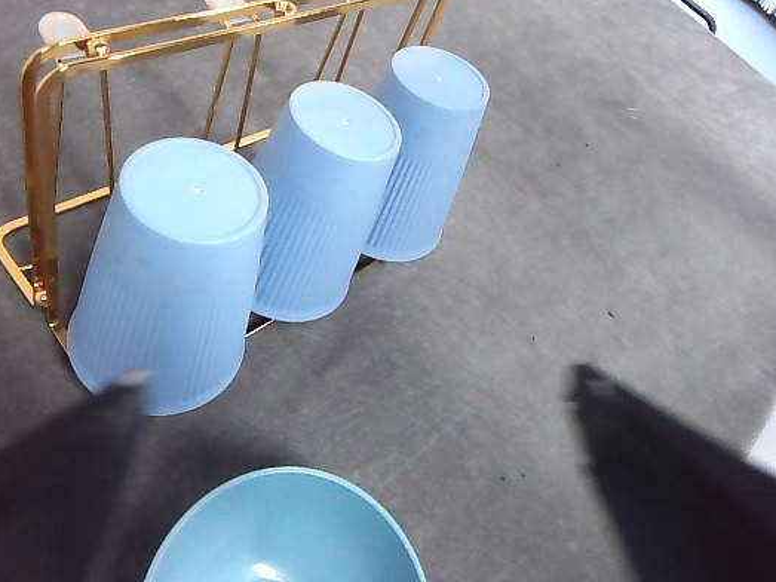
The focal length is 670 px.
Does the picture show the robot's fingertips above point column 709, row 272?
No.
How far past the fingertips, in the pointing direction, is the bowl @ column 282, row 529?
14.2 centimeters.
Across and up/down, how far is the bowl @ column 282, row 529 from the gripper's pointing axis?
Left by 3.7 centimeters; down by 17.3 centimeters.
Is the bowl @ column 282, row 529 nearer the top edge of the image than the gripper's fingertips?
No.
